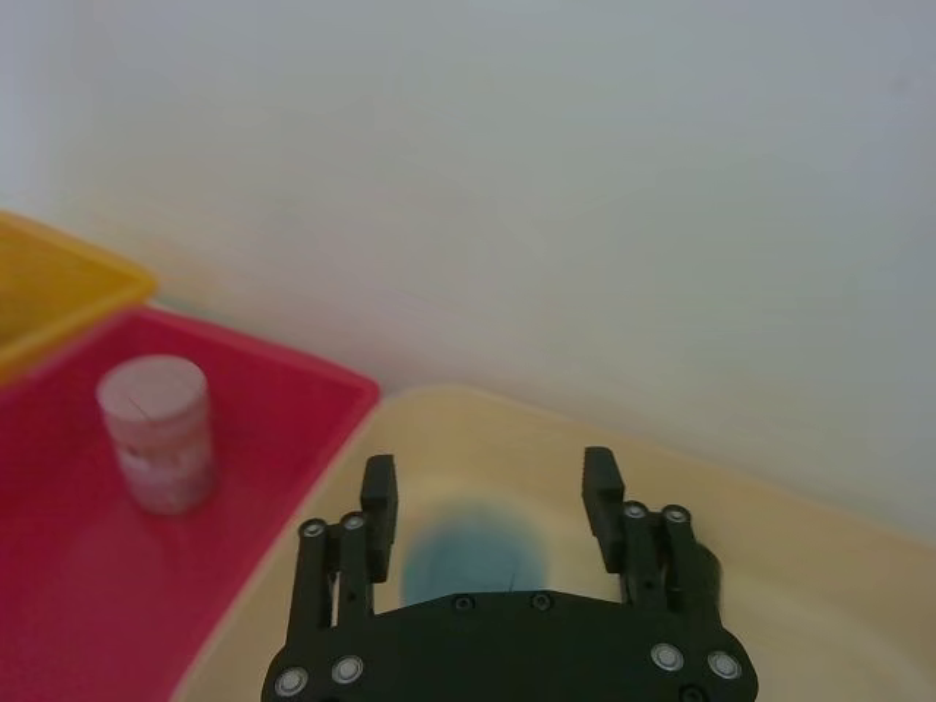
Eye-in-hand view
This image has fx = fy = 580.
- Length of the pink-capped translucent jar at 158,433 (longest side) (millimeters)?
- 89 mm
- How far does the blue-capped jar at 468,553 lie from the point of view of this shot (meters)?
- 0.338 m
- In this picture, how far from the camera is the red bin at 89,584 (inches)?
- 11.3 in
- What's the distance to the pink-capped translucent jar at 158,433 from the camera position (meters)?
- 0.281 m
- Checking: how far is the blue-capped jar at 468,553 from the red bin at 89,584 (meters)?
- 0.197 m
